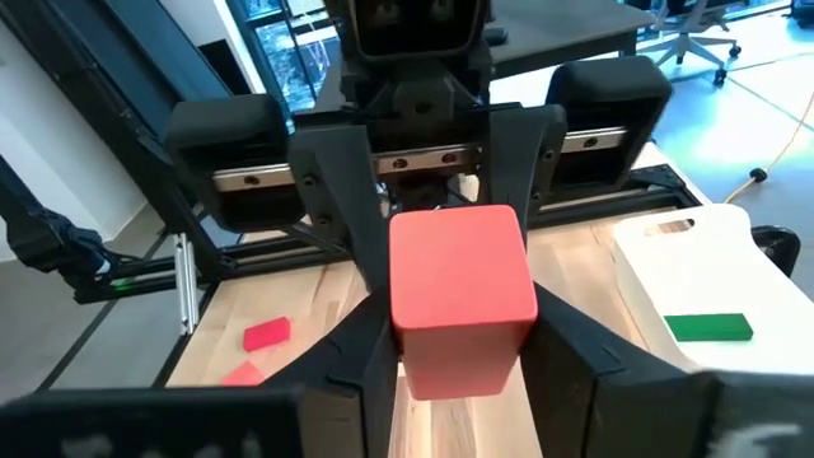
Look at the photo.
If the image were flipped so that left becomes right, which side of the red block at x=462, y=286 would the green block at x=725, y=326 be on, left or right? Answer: left
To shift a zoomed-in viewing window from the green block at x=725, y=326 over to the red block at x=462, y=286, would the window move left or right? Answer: left
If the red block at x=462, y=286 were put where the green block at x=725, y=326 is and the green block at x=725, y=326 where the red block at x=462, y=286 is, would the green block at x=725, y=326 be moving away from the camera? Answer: no
